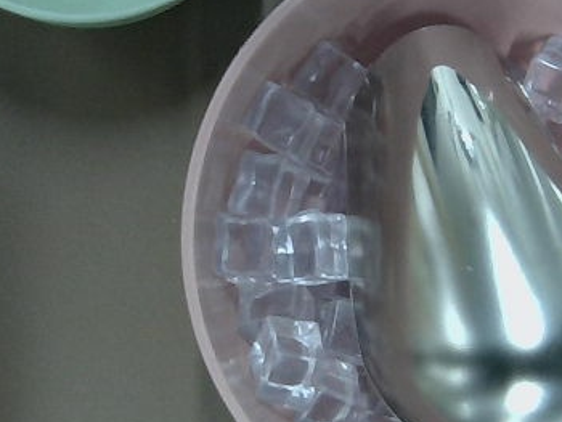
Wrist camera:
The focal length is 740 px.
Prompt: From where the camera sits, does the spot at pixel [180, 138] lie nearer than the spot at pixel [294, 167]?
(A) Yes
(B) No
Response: B

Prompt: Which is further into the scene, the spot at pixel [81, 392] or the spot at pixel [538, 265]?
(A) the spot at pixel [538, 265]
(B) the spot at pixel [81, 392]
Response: B

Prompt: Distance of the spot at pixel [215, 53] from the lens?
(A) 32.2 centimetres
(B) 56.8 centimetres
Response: A

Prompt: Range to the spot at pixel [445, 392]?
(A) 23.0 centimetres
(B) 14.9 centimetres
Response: A

